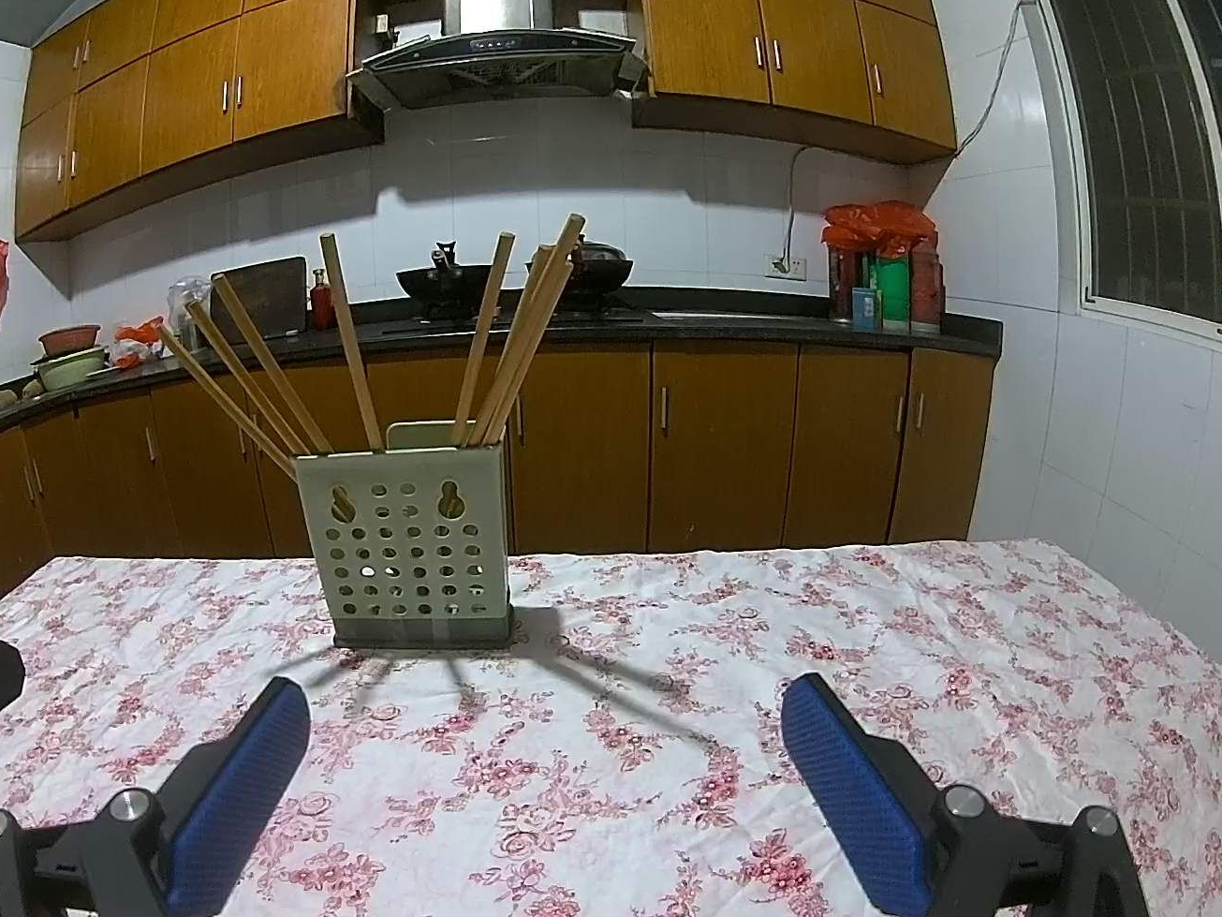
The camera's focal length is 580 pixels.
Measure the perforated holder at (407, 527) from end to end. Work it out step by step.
Actual size ≈ 15.7 cm
Opposite edges: (396, 423), (410, 647)
Apparent size = √((410 − 396)² + (647 − 423)²) = 224 px
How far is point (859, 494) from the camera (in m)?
1.582
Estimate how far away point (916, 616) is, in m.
0.399
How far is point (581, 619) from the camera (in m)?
0.424
